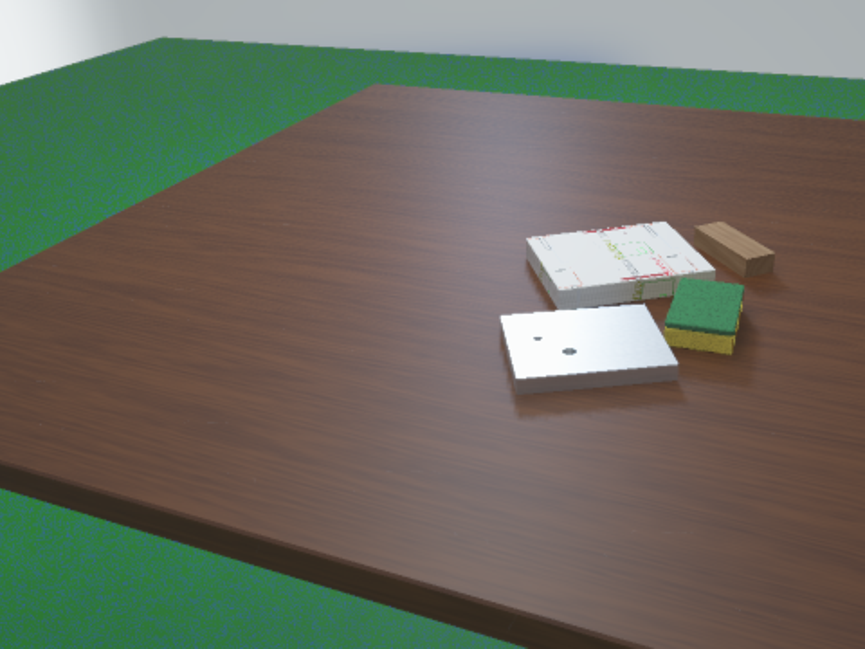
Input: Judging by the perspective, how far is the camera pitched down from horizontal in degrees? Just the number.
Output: 29
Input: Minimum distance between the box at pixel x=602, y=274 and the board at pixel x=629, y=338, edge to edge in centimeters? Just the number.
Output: 2.6
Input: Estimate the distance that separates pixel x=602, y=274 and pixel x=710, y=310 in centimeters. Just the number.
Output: 11.5
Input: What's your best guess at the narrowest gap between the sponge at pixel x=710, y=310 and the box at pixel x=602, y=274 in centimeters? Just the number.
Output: 0.9
